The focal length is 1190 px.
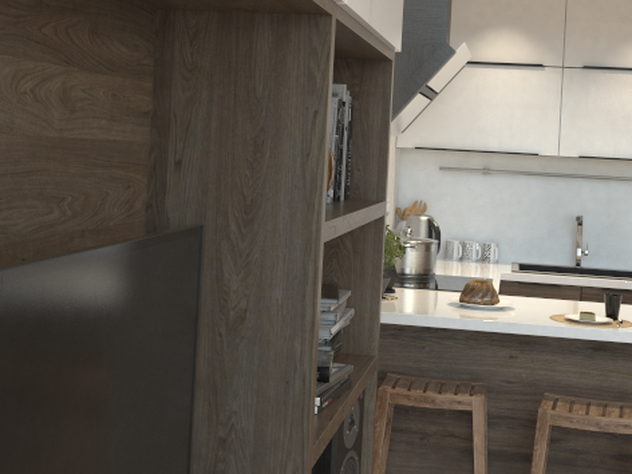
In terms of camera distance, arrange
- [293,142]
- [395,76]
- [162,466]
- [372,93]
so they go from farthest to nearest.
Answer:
[395,76]
[372,93]
[293,142]
[162,466]

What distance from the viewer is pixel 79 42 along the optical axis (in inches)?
67.5

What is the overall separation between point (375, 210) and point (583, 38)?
3751 mm

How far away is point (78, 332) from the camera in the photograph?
142cm

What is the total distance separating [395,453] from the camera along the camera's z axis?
15.2ft

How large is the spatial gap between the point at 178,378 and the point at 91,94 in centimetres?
46

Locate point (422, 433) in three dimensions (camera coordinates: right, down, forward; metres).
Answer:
(0.40, 0.74, 4.61)

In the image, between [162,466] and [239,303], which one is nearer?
[162,466]

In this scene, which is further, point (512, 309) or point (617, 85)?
point (617, 85)

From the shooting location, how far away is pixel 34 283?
128cm

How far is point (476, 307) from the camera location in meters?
4.61

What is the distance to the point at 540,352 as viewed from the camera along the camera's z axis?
4.52 meters

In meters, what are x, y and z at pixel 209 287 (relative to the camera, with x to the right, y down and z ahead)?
(-0.19, 0.09, 2.08)

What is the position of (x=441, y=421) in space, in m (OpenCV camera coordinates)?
(0.48, 0.69, 4.60)

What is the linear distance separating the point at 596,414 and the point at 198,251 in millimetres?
2493

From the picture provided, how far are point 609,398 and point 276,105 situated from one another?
111 inches

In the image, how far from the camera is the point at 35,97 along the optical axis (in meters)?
1.57

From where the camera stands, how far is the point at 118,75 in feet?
6.21

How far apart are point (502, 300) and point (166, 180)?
2.89 m

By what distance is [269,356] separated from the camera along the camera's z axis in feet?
6.79

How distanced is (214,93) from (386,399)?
2.39 meters

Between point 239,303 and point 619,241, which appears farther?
point 619,241

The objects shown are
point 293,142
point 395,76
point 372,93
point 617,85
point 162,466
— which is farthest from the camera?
point 617,85
